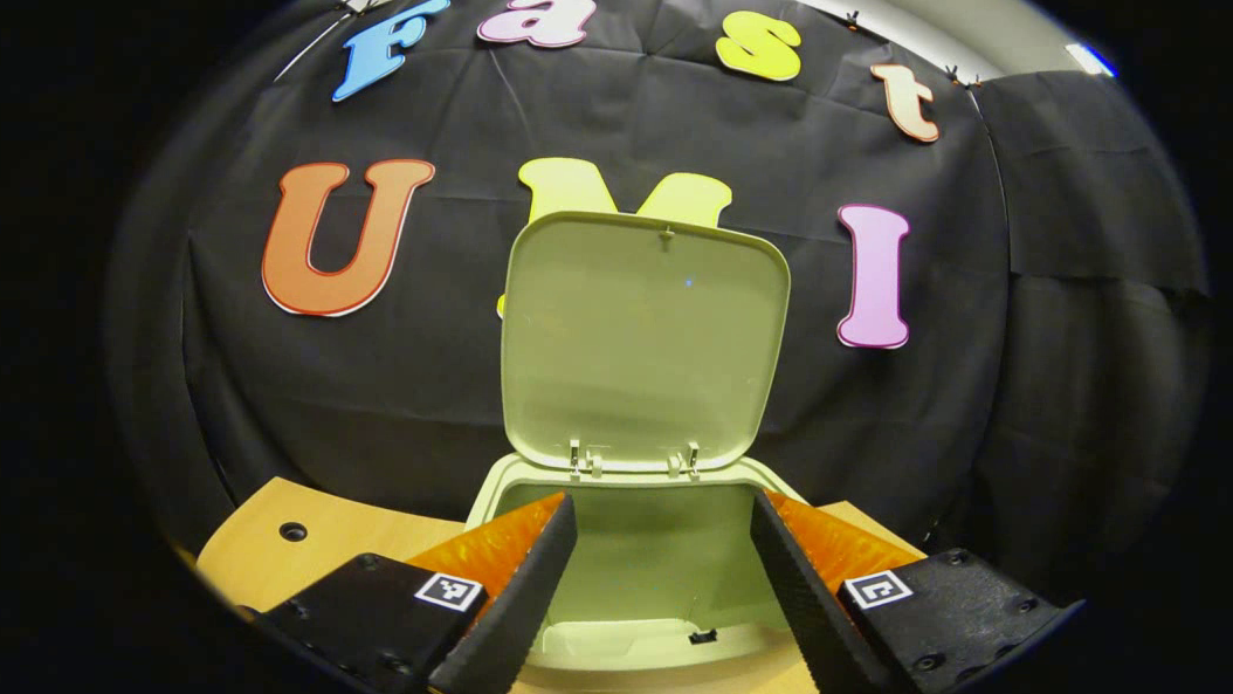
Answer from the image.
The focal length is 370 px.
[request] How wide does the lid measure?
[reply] Approx. 17.9 cm
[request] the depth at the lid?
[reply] Approx. 22.0 cm
